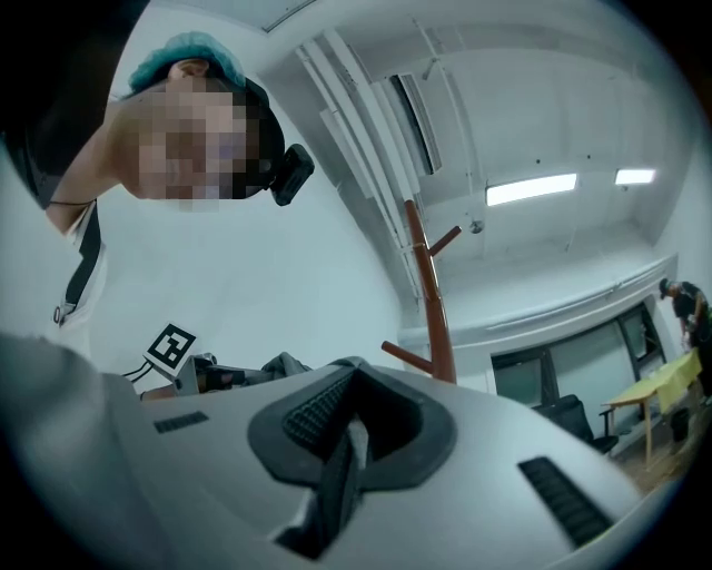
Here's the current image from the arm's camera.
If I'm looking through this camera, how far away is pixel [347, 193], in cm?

Pixel [347, 193] sits about 146.8cm away.

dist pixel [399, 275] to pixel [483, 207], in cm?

Roughly 142.0cm in a straight line.

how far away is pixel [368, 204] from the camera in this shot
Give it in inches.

Roughly 73.9in.

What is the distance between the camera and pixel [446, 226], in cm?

The depth is 196.0cm.

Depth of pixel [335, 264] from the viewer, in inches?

That's 41.5in.

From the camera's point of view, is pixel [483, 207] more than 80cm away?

Yes

